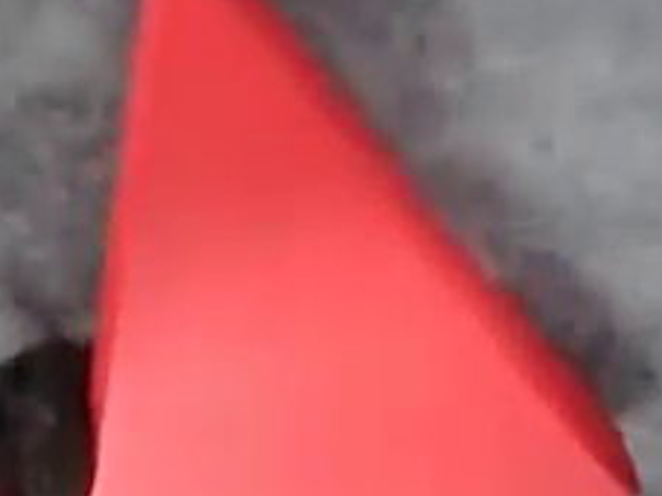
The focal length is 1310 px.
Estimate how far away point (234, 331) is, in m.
0.11
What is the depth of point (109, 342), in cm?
11.1
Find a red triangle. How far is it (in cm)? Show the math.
Position in the image: (287, 322)
Edges: (98, 318), (579, 376)
Span in pixels = sqrt((579 - 98)^2 + (376 - 318)^2) = 484 px
Real span: about 4.3 cm
Distance from the camera = focal length * real span / span in pixels = 1310 * 4.3 / 484 = 11.6 cm
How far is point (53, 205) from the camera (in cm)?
10.6
